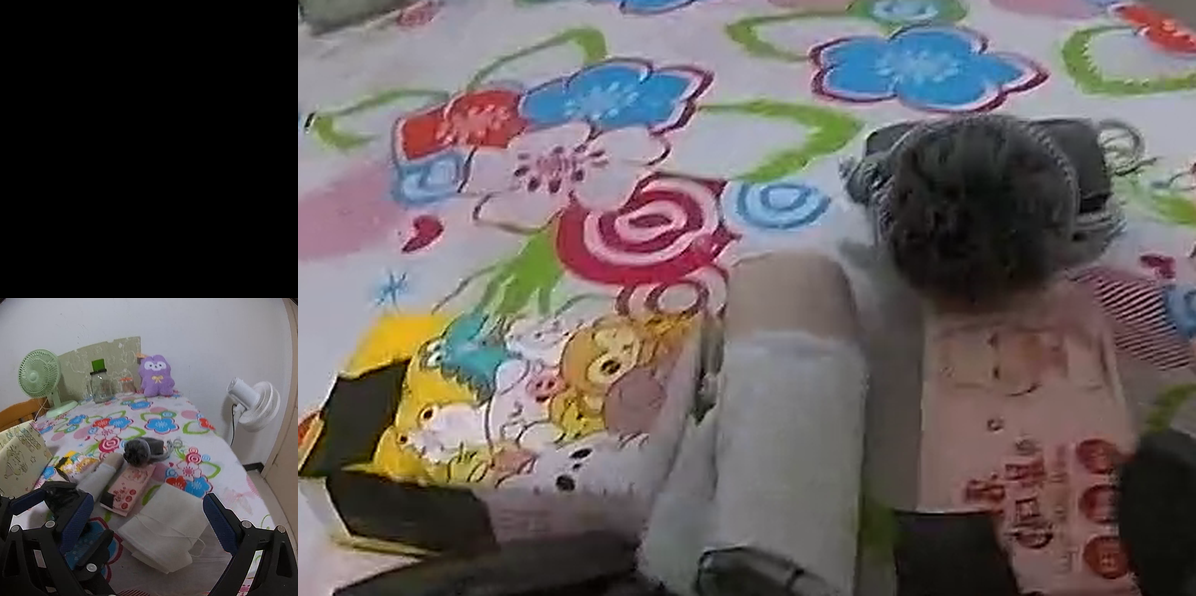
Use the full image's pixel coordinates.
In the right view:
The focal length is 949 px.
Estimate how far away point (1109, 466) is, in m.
0.163
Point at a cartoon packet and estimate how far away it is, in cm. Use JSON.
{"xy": [506, 428], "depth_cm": 16.3}
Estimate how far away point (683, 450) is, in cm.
16.3
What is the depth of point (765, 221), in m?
0.249
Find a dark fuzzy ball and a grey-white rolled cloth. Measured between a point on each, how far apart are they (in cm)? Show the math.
Dark fuzzy ball: at (975, 213), depth ≈ 18.4 cm
Grey-white rolled cloth: at (791, 428), depth ≈ 16.5 cm
Offset across the image ≈ 5.6 cm
Depth offset = 18.4 - 16.5 = 1.9 cm
Distance = √(offset across the image² + depth offset²) = √(5.6² + 1.9²) = 5.9 cm
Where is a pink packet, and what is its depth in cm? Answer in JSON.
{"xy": [1029, 466], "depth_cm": 16.4}
